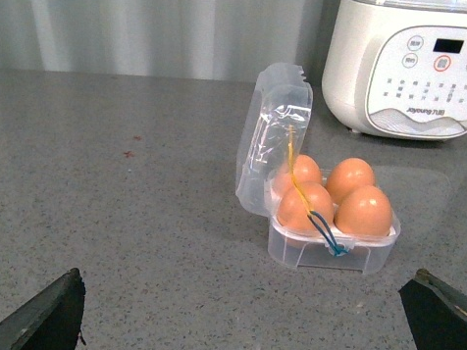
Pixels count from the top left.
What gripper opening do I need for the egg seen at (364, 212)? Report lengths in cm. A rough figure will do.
Approximately 4 centimetres.

